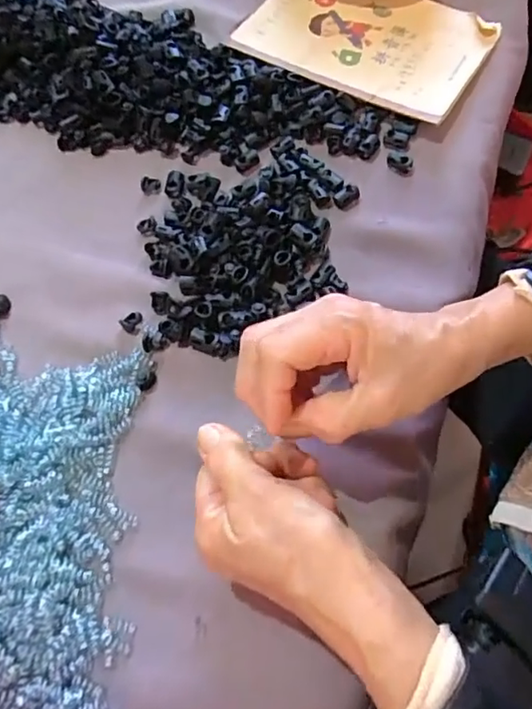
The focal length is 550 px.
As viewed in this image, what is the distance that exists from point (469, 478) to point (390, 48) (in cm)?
59.4

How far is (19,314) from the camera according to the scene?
40.7 centimetres

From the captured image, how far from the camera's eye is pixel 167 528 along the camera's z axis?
1.125 feet

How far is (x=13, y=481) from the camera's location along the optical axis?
351 mm

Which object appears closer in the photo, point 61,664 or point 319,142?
point 61,664

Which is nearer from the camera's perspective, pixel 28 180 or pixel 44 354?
pixel 44 354

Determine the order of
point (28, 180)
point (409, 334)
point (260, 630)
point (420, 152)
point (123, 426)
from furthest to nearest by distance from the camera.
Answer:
point (28, 180) > point (420, 152) > point (123, 426) > point (260, 630) > point (409, 334)

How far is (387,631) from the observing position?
23.6 centimetres

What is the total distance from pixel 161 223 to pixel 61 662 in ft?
0.867

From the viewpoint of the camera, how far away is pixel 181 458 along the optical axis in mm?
352

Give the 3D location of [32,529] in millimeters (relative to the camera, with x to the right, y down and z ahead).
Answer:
(-124, 91, 344)

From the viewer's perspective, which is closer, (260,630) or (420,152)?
(260,630)

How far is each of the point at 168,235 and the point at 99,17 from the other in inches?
8.74

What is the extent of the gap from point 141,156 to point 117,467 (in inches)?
9.58

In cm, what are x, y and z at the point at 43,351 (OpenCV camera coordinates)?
(-14.4, -0.6, 39.4)

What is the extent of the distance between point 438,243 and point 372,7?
261mm

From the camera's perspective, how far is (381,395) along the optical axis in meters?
0.267

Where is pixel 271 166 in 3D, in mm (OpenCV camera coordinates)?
(5, -151, 424)

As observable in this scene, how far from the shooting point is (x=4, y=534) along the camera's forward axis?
0.343 m

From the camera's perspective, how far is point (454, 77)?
1.367ft

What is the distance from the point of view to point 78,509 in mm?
349

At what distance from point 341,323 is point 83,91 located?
1.064ft

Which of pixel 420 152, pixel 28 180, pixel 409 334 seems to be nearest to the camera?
pixel 409 334
